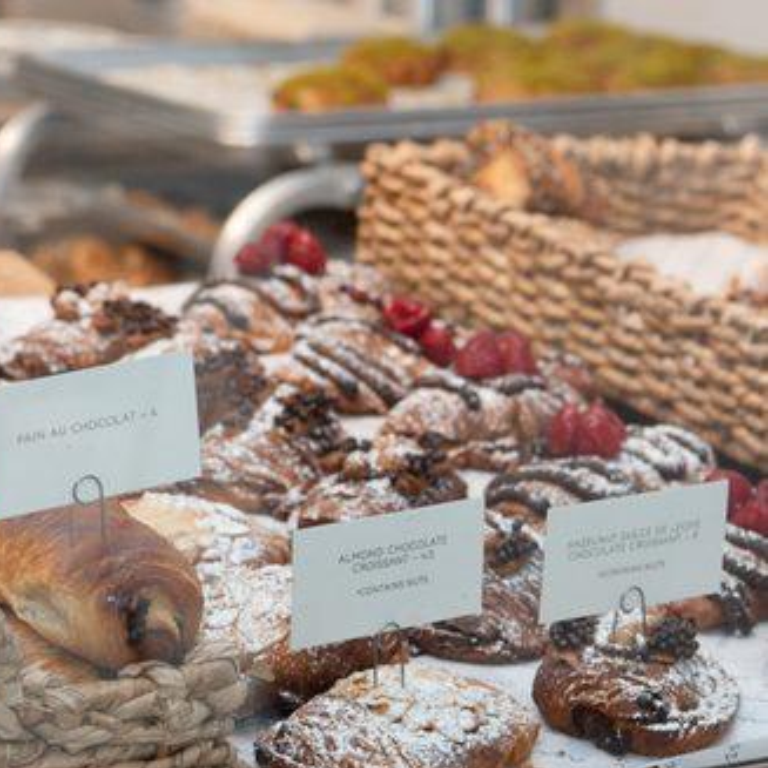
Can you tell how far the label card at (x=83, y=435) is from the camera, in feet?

The depth is 4.2 ft.

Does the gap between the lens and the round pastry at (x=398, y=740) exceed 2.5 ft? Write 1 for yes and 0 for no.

1

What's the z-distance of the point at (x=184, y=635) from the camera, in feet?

About 4.2 ft from the camera.

